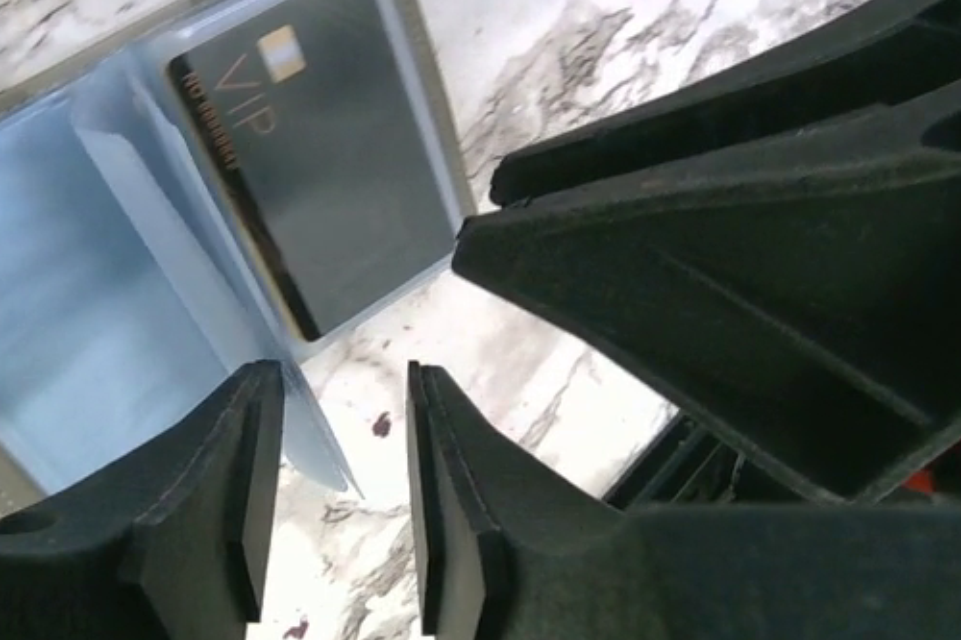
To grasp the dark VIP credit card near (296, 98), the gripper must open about 5.4 cm.
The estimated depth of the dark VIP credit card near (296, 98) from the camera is 18.2 cm.
